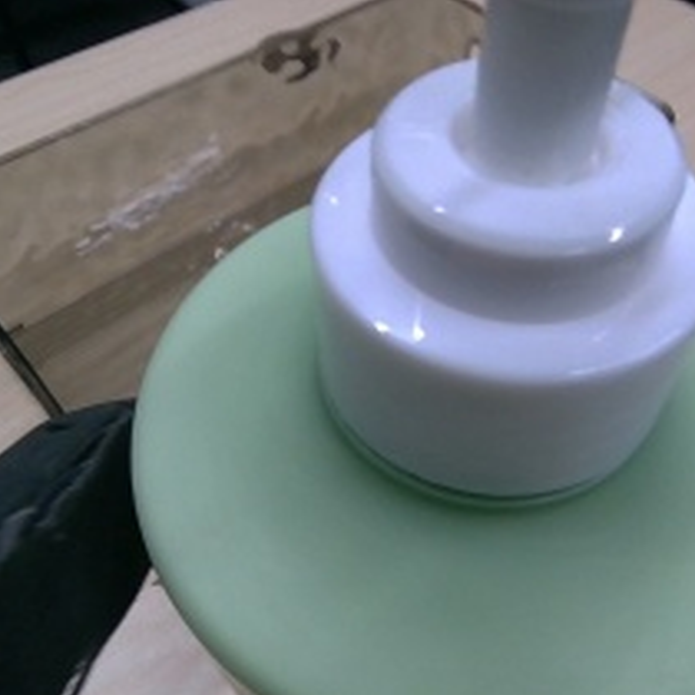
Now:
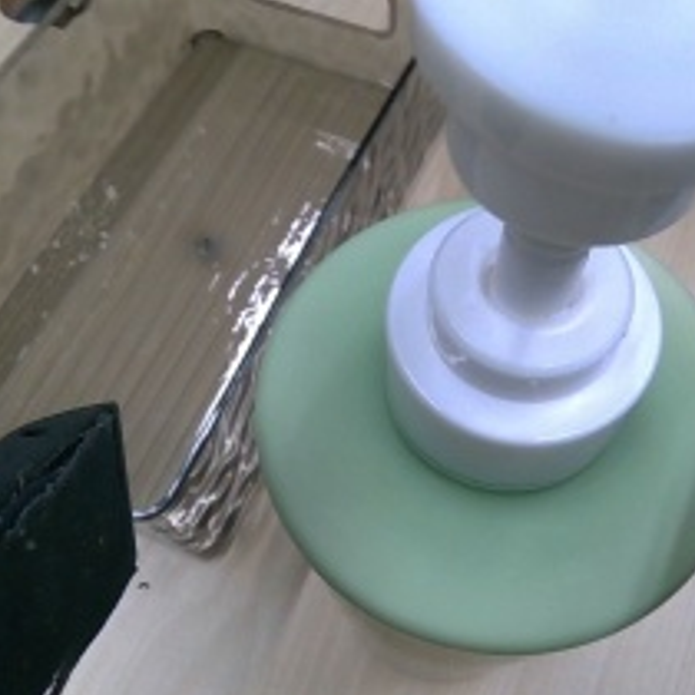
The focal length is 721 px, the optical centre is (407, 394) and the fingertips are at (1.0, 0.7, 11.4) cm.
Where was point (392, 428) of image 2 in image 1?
[317, 399]
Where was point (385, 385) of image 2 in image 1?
[315, 331]
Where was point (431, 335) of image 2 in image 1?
[368, 200]
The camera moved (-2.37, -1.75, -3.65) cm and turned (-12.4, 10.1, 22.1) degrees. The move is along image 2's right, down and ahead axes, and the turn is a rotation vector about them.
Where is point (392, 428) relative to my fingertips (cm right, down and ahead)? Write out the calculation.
In image 1: (317, 399)
Lens distortion: small
Without the rotation = (317, 399) rotated by (12.4, -10.1, -22.1) degrees = (162, 303)
Disparity in x = 162 - 392 = -230 px
Pixels from centre = 162 - 407 = -245 px
Depth = (focal length × move right - pixels from centre × move ahead) / disparity = (721 × (-2.37) - (-245) × (-3.65)) / (-230) = (-1708.77 - 894.25) / (-230) = -2603.02 / (-230) = 11.3 cm
Right of the camera = (x - centre x) × depth / focal length = (392 - 407) × 11.3 / 721 = -0.2 cm
Down from the camera = (y - centre y) × depth / focal length = (428 - 394) × 11.3 / 721 = 0.5 cm
Offset = (right, down, depth) - fingertips = (-0.2, 0.5, 11.3) - (1.0, 0.7, 11.4) = (-1.2, -0.2, -0.1) cm
Would closing now pinch that exact spot? yes
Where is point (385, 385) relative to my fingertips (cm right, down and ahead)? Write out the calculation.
In image 1: (315, 331)
Lens distortion: small
Without the rotation = (315, 331) rotated by (12.4, -10.1, -22.1) degrees = (128, 235)
Disparity in x = 128 - 385 = -257 px
Pixels from centre = 128 - 407 = -279 px
Depth = (focal length × move right - pixels from centre × move ahead) / disparity = (721 × (-2.37) - (-279) × (-3.65)) / (-257) = (-1708.77 - 1018.35) / (-257) = -2727.12 / (-257) = 10.6 cm
Right of the camera = (x - centre x) × depth / focal length = (385 - 407) × 10.6 / 721 = -0.3 cm
Down from the camera = (y - centre y) × depth / focal length = (385 - 394) × 10.6 / 721 = -0.1 cm
Offset = (right, down, depth) - fingertips = (-0.3, -0.1, 10.6) - (1.0, 0.7, 11.4) = (-1.3, -0.8, -0.8) cm
Would closing now pinch that exact spot? maybe
